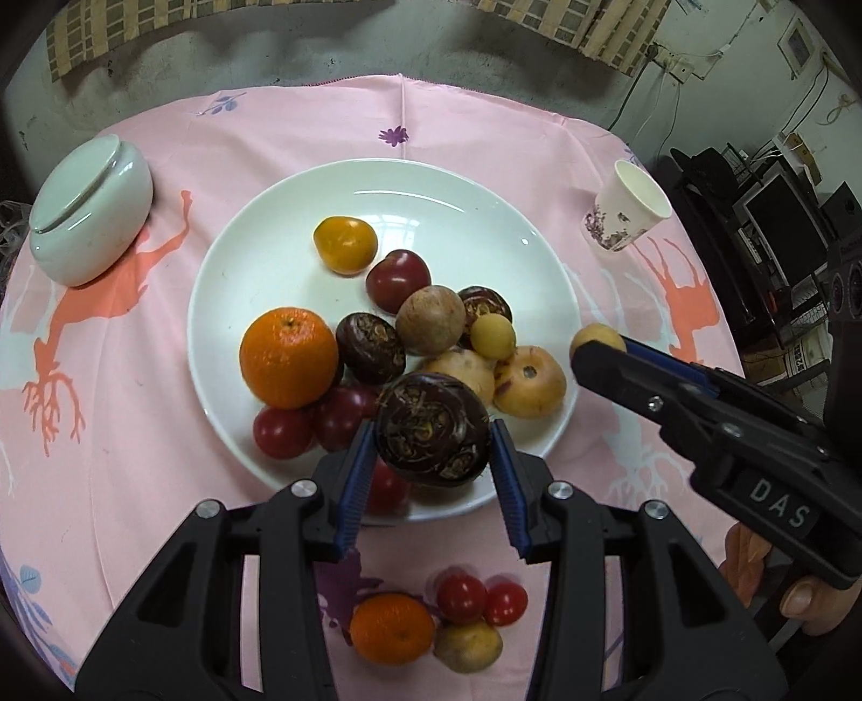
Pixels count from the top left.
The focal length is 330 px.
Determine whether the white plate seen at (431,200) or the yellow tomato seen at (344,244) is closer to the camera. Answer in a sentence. Of the yellow tomato seen at (344,244) and the white plate seen at (431,200), the one nearer the lens is the yellow tomato.
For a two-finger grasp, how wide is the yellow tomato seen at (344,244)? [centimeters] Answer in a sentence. The physical width of the yellow tomato seen at (344,244) comes out to 3.9 cm.
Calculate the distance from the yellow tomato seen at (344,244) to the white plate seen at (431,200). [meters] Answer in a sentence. Taking depth into account, the yellow tomato seen at (344,244) and the white plate seen at (431,200) are 0.094 m apart.
